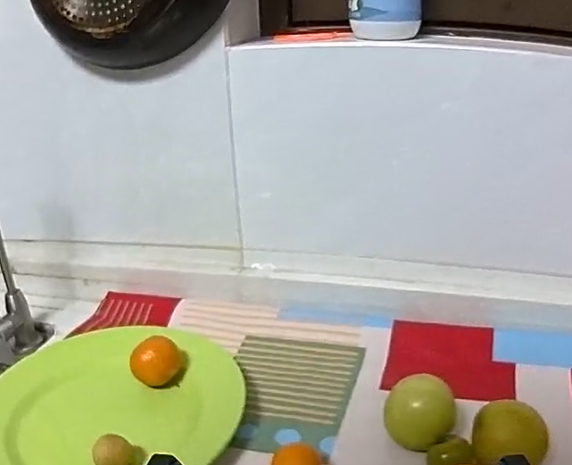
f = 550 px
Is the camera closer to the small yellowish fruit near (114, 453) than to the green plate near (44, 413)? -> yep
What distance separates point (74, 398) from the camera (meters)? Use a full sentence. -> Point (74, 398) sits 0.401 metres from the camera.
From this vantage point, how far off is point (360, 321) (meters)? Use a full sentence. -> The camera is separated from point (360, 321) by 0.467 metres.
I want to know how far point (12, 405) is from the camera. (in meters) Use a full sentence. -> Looking through the camera, point (12, 405) is about 0.382 metres away.
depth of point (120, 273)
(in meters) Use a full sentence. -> The camera sees point (120, 273) at a depth of 0.551 metres.
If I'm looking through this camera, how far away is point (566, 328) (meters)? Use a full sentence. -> Seen from the camera, point (566, 328) lies at a depth of 0.419 metres.
